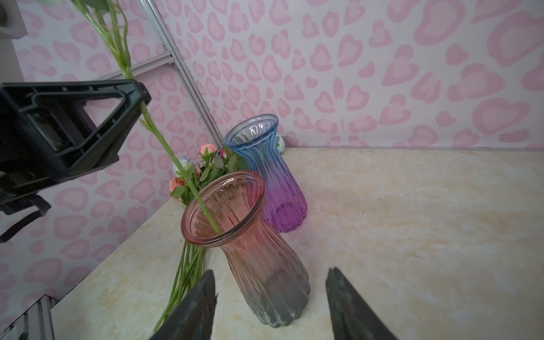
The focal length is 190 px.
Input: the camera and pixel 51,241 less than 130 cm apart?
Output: yes
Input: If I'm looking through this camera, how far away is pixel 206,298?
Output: about 8.0 cm
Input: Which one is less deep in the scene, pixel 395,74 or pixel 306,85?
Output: pixel 395,74
